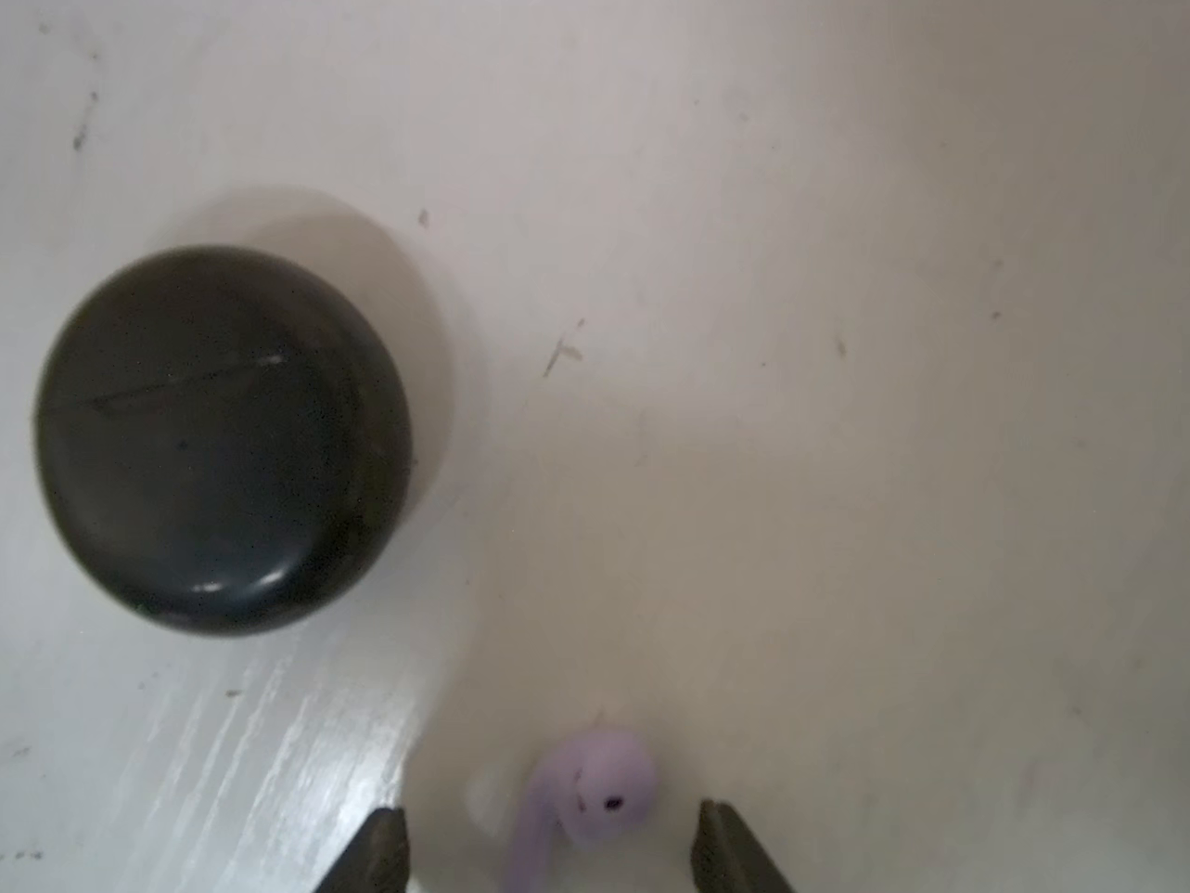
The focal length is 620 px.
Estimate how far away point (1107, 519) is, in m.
0.094
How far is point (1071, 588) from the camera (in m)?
0.095
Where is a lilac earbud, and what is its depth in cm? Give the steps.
Location: (594, 783)
Edge pixels: (506, 860), (644, 746)
Size in the image = √((644 − 506)² + (860 − 746)²) = 179 px
Actual size ≈ 2.9 cm
Depth = focal length × actual size / size in the image = 620 × 2.9 / 179 = 10.0 cm
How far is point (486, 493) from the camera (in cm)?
9.7
